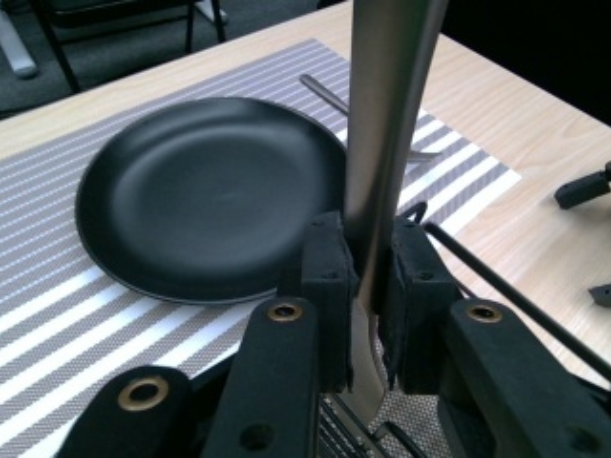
- The black plate seen at (209, 195) or the point at (302, 344), which one's closer?
- the point at (302, 344)
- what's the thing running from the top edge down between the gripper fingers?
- a metal utensil, held upright
- Which is closer: the upright metal utensil handle seen at (384, 123), the striped placemat seen at (8, 277)?
- the upright metal utensil handle
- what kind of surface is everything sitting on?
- It's a light wood-look table with a grey and white striped mat on it.
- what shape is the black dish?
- round and shallow
